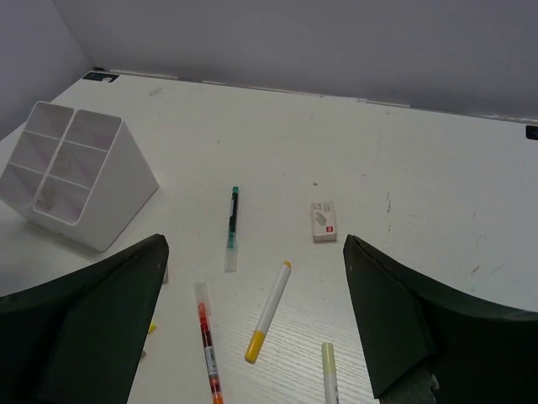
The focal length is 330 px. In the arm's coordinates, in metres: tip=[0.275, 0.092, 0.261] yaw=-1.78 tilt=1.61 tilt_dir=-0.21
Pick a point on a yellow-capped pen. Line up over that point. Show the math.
Yellow-capped pen: pixel (269, 310)
Where the gripper would land: (301, 381)
Gap right in the picture ≈ -0.033 m
Gap up in the picture ≈ 0.077 m
Picture right, in the arm's axes = (cos(yaw), sin(yaw)) = (cos(-1.78), sin(-1.78)) = (-0.208, -0.978)
Picture up, in the arm's axes = (-sin(yaw), cos(yaw)) = (0.978, -0.208)
Move = gap right * picture right + gap up * picture up = -0.033 * (-0.208, -0.978) + 0.077 * (0.978, -0.208) = (0.082, 0.016) m
Goal = tip + move = (0.275, 0.092) + (0.082, 0.016) = (0.357, 0.108) m
Distance to move = sqrt(0.082^2 + 0.016^2) = 0.084 m
Lined up before the move (within 0.02 m)? 0.084 >= 0.02, so no
